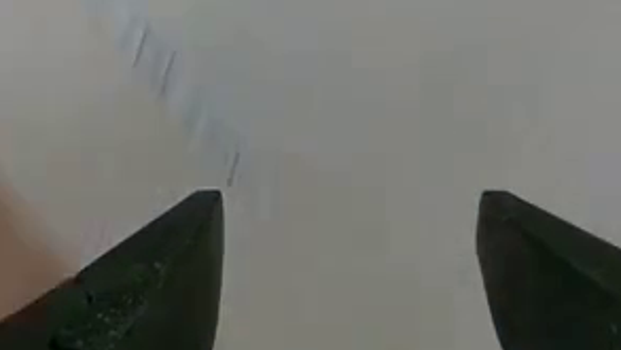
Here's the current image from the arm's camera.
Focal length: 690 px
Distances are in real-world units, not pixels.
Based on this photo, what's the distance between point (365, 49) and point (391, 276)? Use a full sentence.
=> The 3D distance between point (365, 49) and point (391, 276) comes to 63 millimetres.
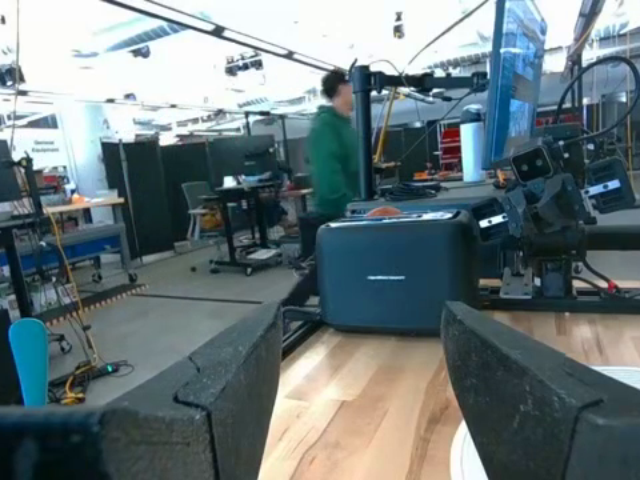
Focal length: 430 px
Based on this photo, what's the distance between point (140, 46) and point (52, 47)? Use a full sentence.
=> The 3D distance between point (140, 46) and point (52, 47) comes to 928 millimetres.
